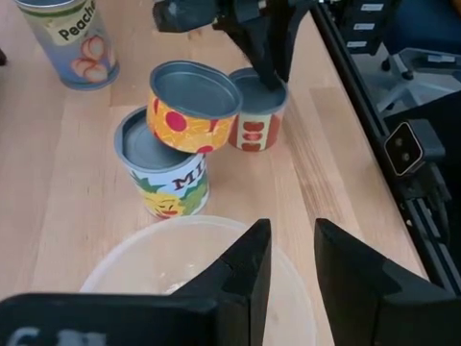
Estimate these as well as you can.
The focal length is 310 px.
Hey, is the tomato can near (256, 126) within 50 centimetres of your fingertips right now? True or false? true
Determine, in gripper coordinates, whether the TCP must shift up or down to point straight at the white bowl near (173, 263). down
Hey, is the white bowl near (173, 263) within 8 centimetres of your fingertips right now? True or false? false
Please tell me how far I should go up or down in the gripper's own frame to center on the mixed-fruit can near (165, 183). 2.6 centimetres down
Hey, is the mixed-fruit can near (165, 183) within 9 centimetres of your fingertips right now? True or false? false
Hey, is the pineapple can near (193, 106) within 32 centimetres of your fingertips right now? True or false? true
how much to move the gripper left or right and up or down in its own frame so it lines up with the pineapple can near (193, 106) 5.7 centimetres left and 2.8 centimetres up
